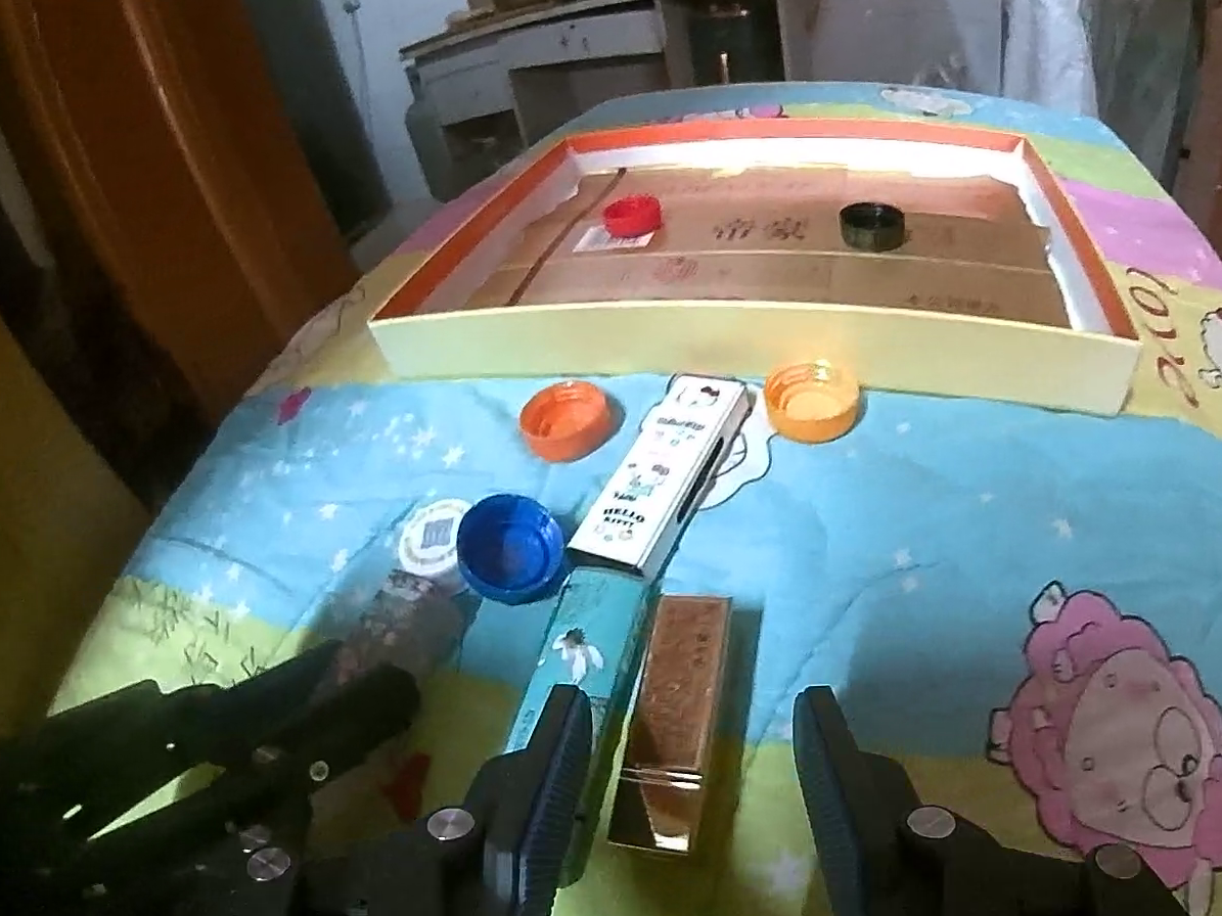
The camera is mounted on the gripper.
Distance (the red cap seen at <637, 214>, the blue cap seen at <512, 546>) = 204 mm
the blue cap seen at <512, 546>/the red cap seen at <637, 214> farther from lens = the red cap
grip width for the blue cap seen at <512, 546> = 30 mm
